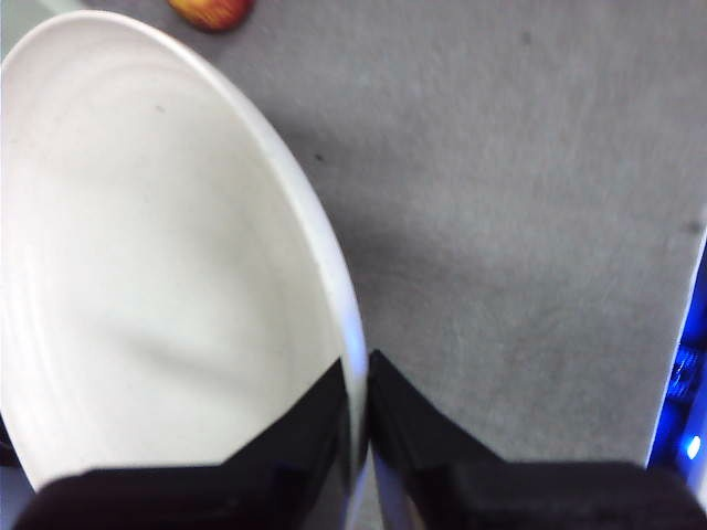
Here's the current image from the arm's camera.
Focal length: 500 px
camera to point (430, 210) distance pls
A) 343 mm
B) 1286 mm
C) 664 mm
A

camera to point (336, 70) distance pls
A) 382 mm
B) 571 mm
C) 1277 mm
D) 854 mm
A

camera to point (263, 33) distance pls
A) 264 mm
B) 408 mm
B

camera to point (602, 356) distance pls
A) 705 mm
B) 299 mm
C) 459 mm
B

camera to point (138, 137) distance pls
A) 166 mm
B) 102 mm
A

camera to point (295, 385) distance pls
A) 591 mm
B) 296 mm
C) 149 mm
C

